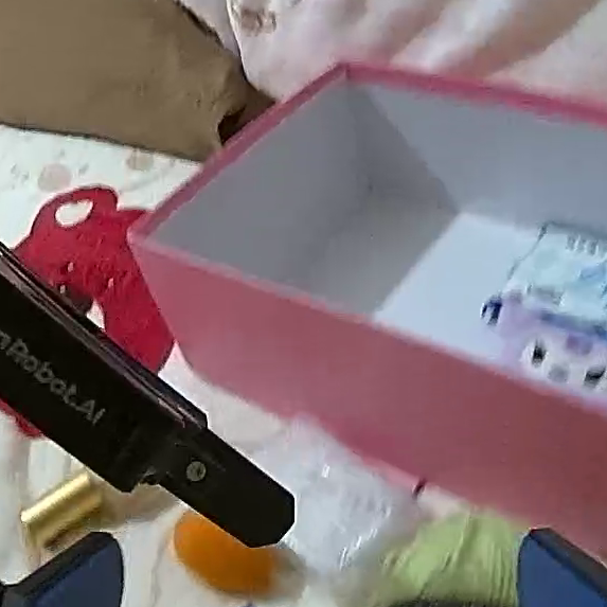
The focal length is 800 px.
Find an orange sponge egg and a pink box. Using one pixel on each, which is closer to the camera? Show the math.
Orange sponge egg: pixel (235, 568), depth ≈ 36.2 cm
Pink box: pixel (324, 271), depth ≈ 51.7 cm
Depths: 36.2 < 51.7
Answer: orange sponge egg
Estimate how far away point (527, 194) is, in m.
0.475
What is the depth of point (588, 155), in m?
0.423
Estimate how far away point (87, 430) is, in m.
0.171
